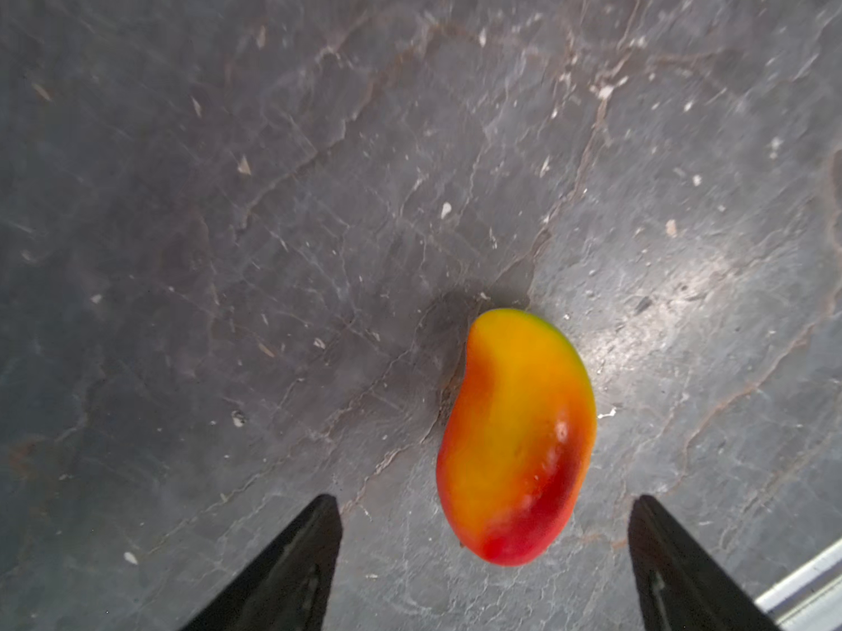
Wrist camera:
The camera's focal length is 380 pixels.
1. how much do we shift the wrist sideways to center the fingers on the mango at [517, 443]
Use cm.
My estimate is 1.2 cm to the right.
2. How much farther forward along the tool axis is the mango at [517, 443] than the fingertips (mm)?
The mango at [517, 443] is 23 mm ahead.
